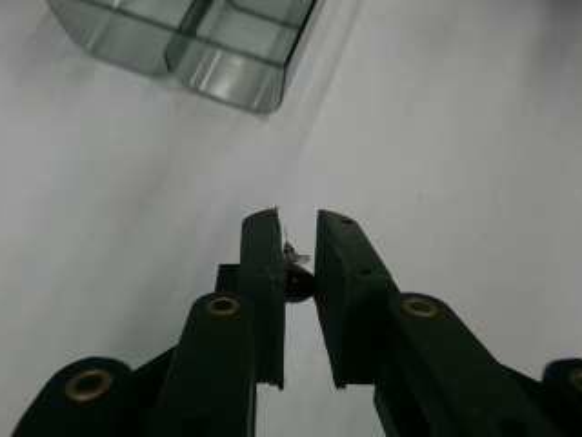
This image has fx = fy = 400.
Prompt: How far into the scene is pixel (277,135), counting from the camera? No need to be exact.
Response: Roughly 21 cm.

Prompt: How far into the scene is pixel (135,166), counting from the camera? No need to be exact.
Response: Roughly 20 cm.

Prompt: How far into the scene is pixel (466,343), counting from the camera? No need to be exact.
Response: Roughly 6 cm.

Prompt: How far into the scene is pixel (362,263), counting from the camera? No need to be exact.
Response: Roughly 8 cm.

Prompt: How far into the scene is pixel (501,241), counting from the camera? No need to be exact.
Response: Roughly 21 cm.

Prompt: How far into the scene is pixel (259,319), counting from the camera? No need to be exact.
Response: Roughly 8 cm.

